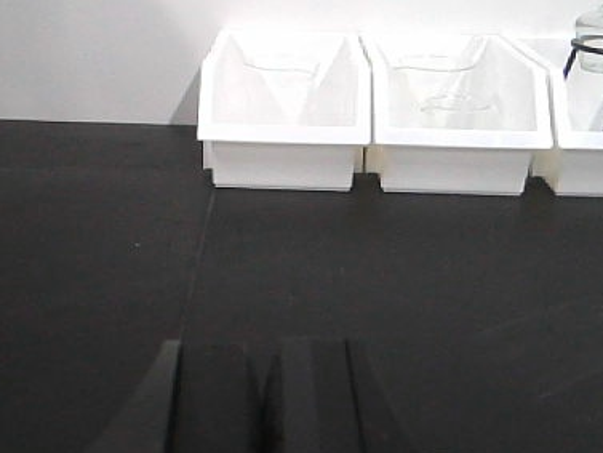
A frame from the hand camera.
Query: How far does the point at (x=248, y=324) lie from the point of view of this shot?
Result: 50.2 centimeters
Query: Need depth of the point at (x=378, y=282) from the camera.
Result: 56.1 centimeters
Query: I need the depth offset of the point at (x=50, y=223) relative to the point at (x=293, y=378), please.
Result: 52.8 centimeters
Query: How much extra distance from the camera does the point at (x=471, y=229) have compared with the point at (x=344, y=386)?
Result: 54.9 centimeters
Query: What's the z-distance of the point at (x=301, y=188) from the camera?
Result: 71.9 centimeters
Query: What's the length of the vector from the point at (x=50, y=223) to the point at (x=248, y=324)?
Result: 22.2 centimeters
